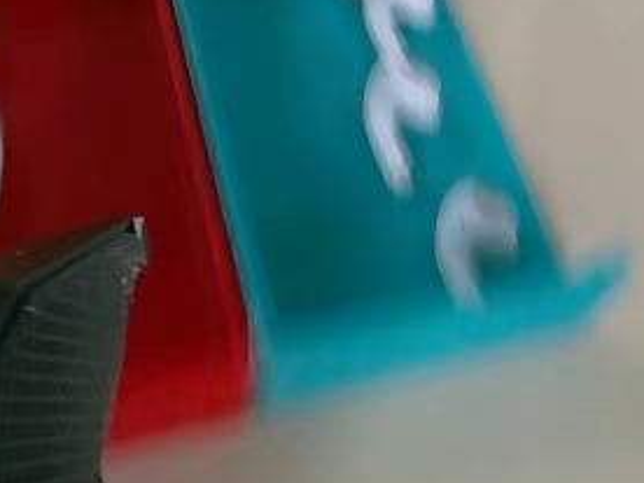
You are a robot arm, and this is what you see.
Relative to the spot at pixel 120,299, how far back does the spot at pixel 488,211 sit? A rough figure will do. Reply in plain English.
Answer:
The spot at pixel 488,211 is 4 inches farther back.
Estimate how far from the lens the spot at pixel 409,383 is. A rough figure will do. Reply in plain English.
Answer:
I'd say 8 inches.
What's the camera depth reading for the spot at pixel 516,122? A rough figure will do. Reply in plain English.
Answer:
Approximately 9 inches.
Is it the case that the spot at pixel 199,169 is closer to the camera than the spot at pixel 397,5? (yes/no)
Answer:
Yes.
The spot at pixel 367,243 is less than 5.2 inches from camera, true? (yes/no)
Answer:
No.
